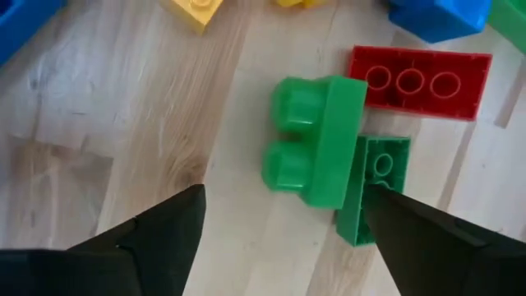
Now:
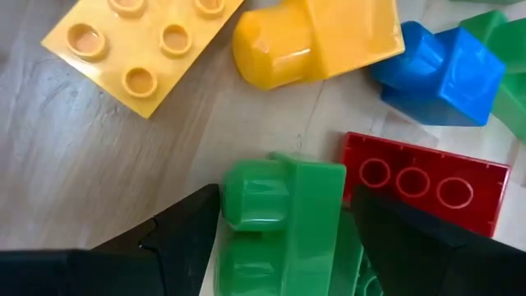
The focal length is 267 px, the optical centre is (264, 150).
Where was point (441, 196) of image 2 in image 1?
[434, 89]
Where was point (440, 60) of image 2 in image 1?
out of view
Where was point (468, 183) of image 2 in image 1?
[456, 75]
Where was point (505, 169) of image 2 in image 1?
[488, 58]
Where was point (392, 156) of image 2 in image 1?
[392, 62]
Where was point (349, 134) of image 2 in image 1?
[355, 47]
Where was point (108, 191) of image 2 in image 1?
[178, 90]
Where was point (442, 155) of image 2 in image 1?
[434, 55]
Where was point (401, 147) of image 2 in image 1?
[399, 53]
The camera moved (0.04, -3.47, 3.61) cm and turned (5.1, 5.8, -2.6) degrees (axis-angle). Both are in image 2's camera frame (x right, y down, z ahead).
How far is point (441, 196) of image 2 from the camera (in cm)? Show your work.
In image 1: (434, 89)
Lens distortion: small
With the camera's turn undone = (434, 89) rotated by (-5.1, -5.8, 2.6) degrees = (398, 123)
Disparity in y = 123 - 196 = -73 px
Pixels from centre = 123 - 150 = -27 px
Depth = (focal length * move down - pixels from centre * move ahead) / disparity = (267 * (-3.47) - (-27) * 3.61) / (-73) = (-926.49 - (-97.47)) / (-73) = -829.02 / (-73) = 11.4 cm
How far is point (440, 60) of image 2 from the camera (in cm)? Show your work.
In image 1: out of view, so can't triangulate
Estimated depth ≈ 11.0 cm
